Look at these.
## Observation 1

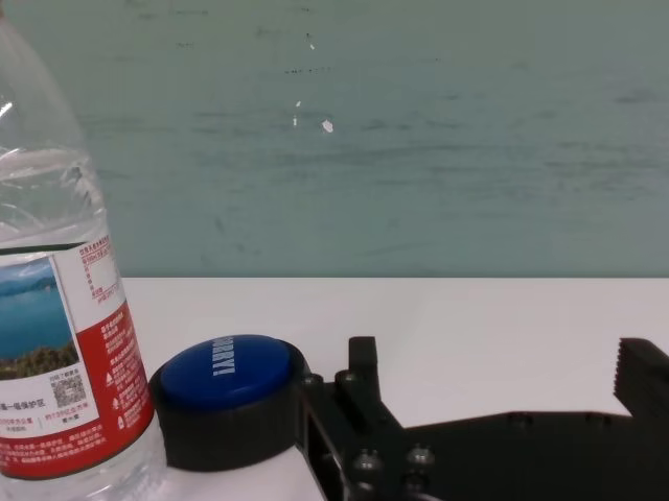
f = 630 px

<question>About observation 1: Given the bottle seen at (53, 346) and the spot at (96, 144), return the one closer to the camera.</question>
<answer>the bottle seen at (53, 346)</answer>
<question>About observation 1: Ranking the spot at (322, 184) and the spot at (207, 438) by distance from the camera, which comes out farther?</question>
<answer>the spot at (322, 184)</answer>
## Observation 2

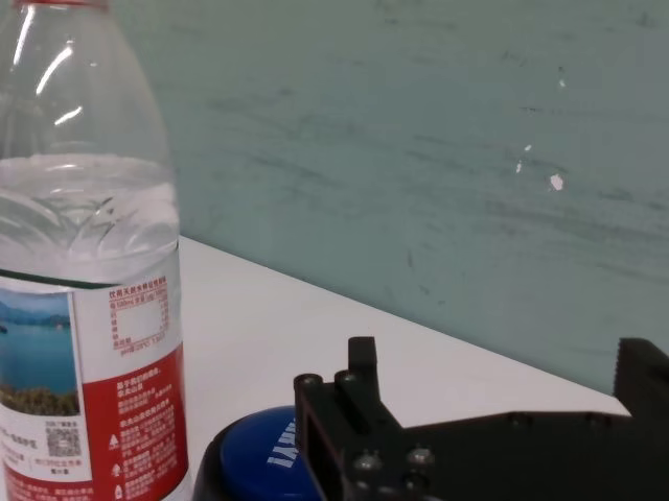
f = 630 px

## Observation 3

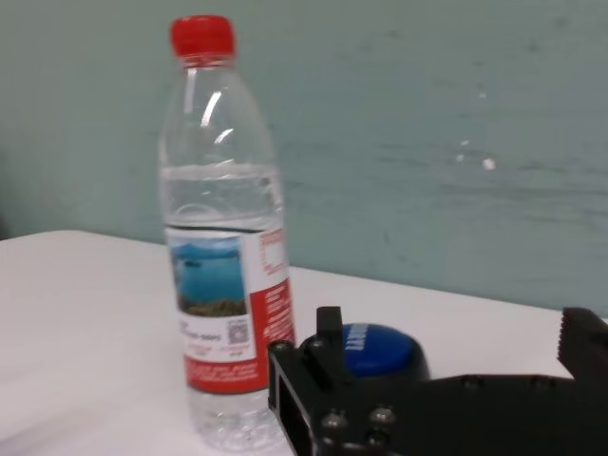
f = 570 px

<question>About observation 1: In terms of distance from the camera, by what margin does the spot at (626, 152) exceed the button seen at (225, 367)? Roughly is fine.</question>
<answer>130mm</answer>
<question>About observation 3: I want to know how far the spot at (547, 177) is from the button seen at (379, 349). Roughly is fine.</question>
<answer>234mm</answer>
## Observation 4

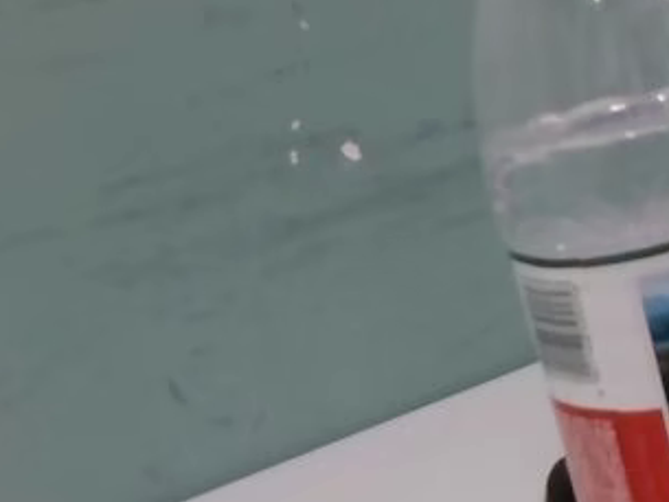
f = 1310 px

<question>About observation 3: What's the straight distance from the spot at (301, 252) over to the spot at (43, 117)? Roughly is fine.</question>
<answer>552mm</answer>
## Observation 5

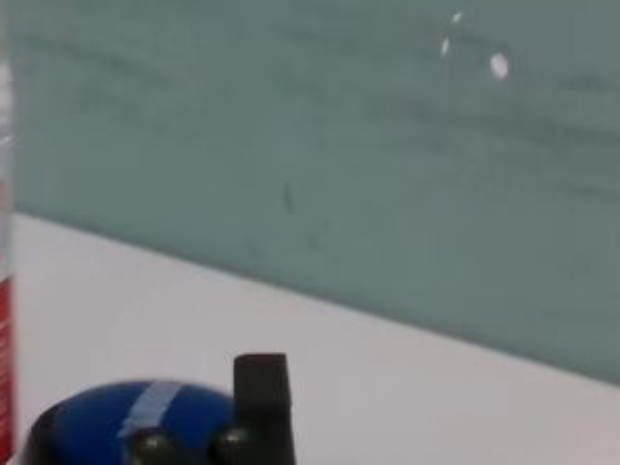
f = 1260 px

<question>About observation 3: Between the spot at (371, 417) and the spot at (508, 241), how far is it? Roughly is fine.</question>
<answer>427mm</answer>
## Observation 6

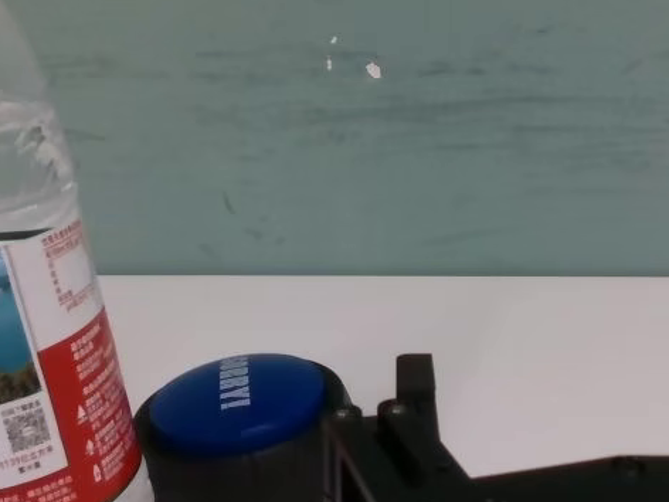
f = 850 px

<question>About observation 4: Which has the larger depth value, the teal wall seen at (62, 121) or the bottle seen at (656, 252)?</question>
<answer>the teal wall</answer>
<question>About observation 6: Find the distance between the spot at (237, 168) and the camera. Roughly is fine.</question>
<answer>532mm</answer>
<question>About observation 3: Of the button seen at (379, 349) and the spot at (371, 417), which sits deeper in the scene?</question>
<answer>the button seen at (379, 349)</answer>
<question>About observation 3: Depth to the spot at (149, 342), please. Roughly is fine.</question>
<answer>471mm</answer>
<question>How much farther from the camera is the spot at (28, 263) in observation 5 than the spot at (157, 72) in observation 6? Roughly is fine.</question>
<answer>112mm</answer>
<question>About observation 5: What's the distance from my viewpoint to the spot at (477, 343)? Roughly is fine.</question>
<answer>567mm</answer>
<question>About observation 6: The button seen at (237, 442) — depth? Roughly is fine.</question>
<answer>287mm</answer>
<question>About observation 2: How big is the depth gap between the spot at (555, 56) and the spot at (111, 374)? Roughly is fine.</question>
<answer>174mm</answer>
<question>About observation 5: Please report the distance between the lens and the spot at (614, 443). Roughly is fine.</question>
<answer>479mm</answer>
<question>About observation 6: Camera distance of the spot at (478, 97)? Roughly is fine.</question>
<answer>467mm</answer>
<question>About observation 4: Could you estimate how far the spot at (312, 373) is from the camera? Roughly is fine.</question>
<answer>586mm</answer>
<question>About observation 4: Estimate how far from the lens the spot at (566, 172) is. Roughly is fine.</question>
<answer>286mm</answer>
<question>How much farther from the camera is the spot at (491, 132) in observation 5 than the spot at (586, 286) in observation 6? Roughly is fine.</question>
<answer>78mm</answer>
